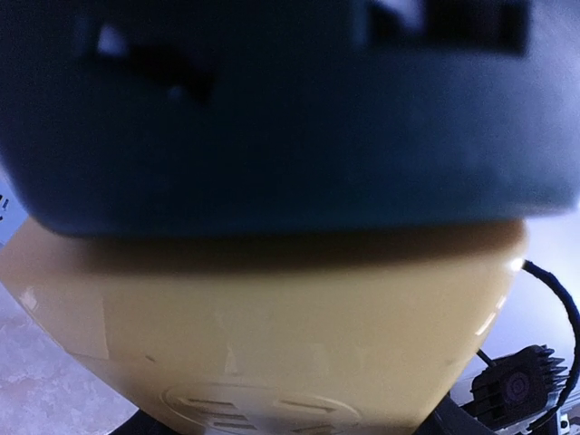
So how far away from us is the spot at pixel x=508, y=366 in this picture (centimeters)?
roughly 12.3 cm
What's the depth to the spot at pixel x=499, y=346 (centimeters)?
roughly 65.0 cm
Estimate how far the spot at pixel x=544, y=317 lies from the spot at pixel x=45, y=398 in the physical scene. I need it in centimeters.
roughly 94.0 cm
